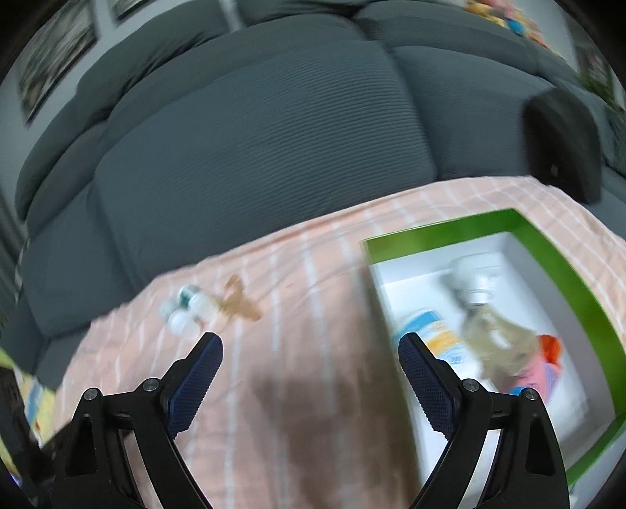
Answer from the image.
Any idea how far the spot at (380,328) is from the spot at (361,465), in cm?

It comes to 13.7 centimeters.

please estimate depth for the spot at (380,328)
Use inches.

The depth is 9.3 inches.

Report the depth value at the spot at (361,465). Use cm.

The depth is 13.9 centimeters.

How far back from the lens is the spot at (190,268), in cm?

Somewhere near 41.1 centimeters.

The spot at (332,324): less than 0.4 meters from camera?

yes

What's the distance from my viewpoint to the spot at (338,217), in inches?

It's 15.0 inches away.

